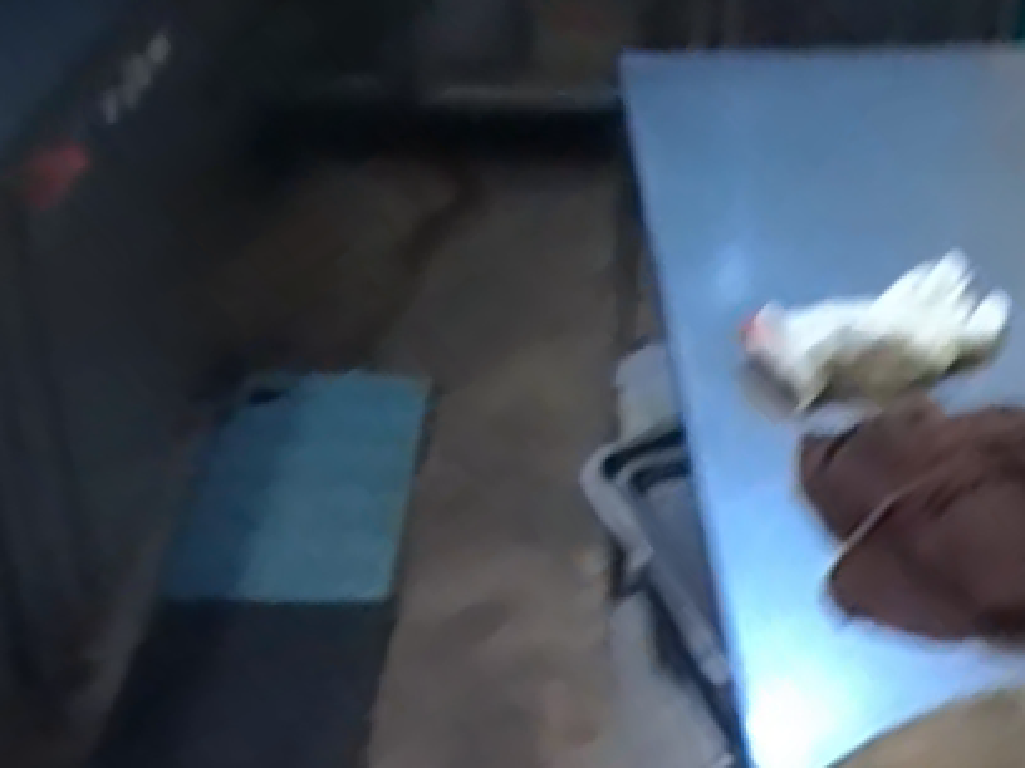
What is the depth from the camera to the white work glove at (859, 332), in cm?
96.0
